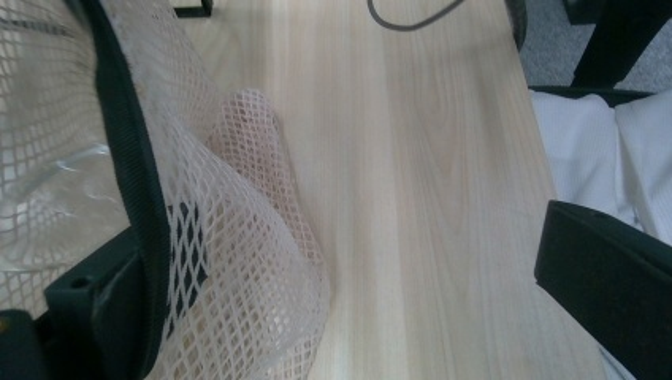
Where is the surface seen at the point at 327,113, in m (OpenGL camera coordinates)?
(-0.007, 0.060, -0.269)

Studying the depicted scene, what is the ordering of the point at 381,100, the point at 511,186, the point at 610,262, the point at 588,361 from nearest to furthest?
the point at 610,262 < the point at 588,361 < the point at 511,186 < the point at 381,100

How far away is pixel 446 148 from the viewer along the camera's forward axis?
249 mm

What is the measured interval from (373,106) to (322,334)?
168 millimetres

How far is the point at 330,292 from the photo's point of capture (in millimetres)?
218

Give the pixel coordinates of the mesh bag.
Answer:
[246, 238]

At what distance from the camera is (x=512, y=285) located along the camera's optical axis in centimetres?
21.0

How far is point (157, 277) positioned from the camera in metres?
0.066

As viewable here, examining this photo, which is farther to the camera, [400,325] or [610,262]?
[400,325]

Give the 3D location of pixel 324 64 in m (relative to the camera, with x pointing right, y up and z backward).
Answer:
(-0.010, 0.106, -0.288)

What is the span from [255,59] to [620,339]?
296 mm

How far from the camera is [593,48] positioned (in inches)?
15.06

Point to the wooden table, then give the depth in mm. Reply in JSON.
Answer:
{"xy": [428, 197], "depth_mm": 236}

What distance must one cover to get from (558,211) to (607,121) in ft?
0.958

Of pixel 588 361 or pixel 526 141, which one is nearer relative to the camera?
pixel 588 361

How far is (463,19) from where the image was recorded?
0.965 ft

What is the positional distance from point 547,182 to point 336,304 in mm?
164

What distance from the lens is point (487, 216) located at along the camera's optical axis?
0.228m

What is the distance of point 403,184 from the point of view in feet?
0.791
